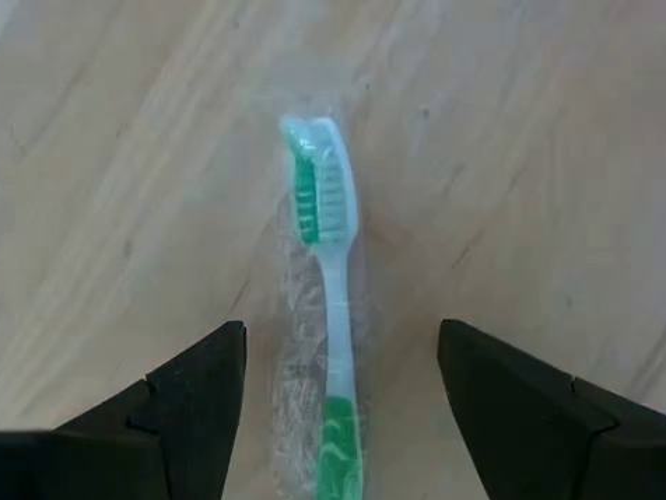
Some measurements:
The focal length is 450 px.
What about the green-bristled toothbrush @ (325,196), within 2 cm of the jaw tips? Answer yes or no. No
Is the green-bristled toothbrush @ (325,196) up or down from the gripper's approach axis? Up
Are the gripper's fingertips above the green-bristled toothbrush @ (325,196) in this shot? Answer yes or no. No
